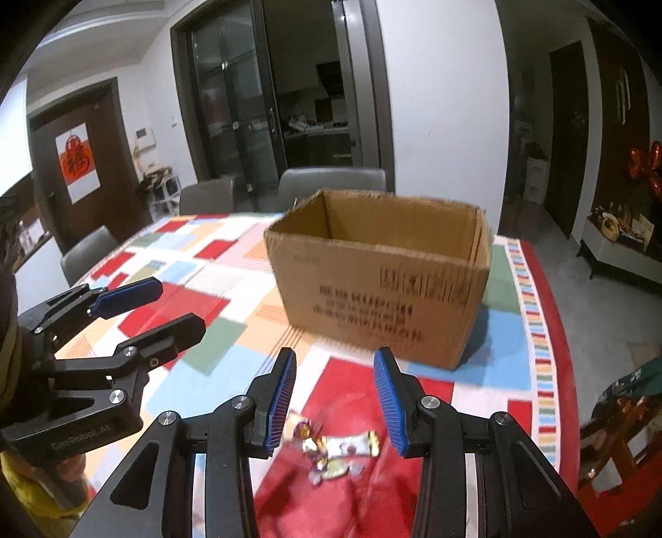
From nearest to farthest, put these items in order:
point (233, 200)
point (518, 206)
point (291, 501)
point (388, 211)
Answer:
point (291, 501)
point (388, 211)
point (233, 200)
point (518, 206)

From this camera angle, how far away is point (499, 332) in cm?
30.2

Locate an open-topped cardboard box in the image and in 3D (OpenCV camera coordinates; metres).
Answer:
[381,290], at (0.045, 0.005, 0.240)

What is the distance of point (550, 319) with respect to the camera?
0.960 feet

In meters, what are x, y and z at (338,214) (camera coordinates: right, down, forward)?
(0.006, -0.107, 0.378)

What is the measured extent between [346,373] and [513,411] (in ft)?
0.686

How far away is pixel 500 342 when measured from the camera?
11.33 inches

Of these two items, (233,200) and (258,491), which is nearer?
(258,491)

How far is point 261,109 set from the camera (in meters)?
1.338

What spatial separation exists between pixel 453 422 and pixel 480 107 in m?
1.323

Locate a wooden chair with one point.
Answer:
(620,414)

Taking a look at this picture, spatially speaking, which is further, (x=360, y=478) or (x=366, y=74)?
(x=366, y=74)

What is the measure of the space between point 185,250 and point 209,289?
0.867ft

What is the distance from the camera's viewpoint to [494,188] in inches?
41.22

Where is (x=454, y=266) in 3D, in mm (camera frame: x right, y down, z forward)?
(95, -15, 188)

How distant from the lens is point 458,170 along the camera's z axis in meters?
1.081

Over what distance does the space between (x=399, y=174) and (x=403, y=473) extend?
132.2cm

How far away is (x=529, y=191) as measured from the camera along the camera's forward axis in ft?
7.837

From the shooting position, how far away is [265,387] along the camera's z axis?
3.50 inches
